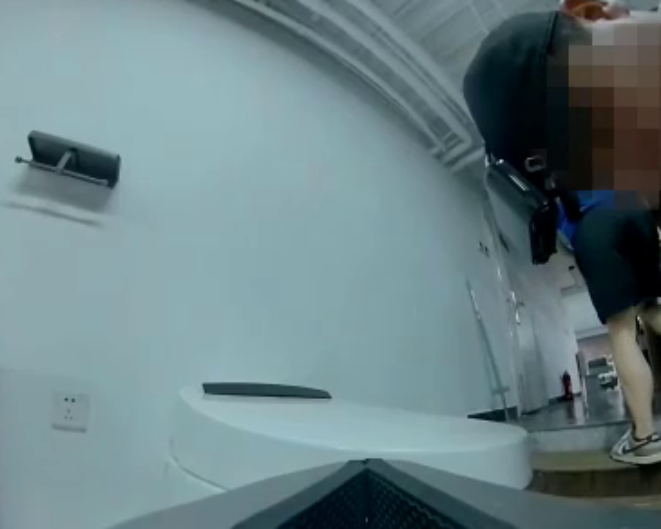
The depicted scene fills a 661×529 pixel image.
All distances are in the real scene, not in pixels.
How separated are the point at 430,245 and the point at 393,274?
0.481 metres

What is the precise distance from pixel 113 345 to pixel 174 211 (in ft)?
1.346

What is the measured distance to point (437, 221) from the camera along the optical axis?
5.931 feet

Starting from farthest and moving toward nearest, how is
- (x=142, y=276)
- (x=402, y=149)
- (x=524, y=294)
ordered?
(x=524, y=294)
(x=402, y=149)
(x=142, y=276)

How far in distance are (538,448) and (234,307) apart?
140.0 cm

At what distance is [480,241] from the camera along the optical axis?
7.411 ft

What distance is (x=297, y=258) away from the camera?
0.978 m

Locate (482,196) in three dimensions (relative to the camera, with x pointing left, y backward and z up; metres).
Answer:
(-1.657, -2.825, 0.823)

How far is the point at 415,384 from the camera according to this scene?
107.2 cm

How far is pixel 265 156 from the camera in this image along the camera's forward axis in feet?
3.567

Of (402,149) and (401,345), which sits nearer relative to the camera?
(401,345)

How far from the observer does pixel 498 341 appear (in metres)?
1.802

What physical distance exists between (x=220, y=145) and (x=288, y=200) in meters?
0.319

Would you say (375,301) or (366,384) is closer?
(366,384)

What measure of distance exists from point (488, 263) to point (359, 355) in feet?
5.928

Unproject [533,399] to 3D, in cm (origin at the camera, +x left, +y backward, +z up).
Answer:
(-189.9, -191.9, -118.5)

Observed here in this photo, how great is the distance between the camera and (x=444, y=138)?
218.9 centimetres

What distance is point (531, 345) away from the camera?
2249 millimetres

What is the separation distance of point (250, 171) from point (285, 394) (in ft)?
2.666

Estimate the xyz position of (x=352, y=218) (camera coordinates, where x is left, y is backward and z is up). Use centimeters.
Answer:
(-9.5, -124.9, 20.9)

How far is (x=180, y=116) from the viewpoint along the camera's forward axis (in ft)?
3.019

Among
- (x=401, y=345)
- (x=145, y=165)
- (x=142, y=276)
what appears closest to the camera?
(x=142, y=276)

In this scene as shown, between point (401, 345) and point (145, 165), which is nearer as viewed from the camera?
point (145, 165)
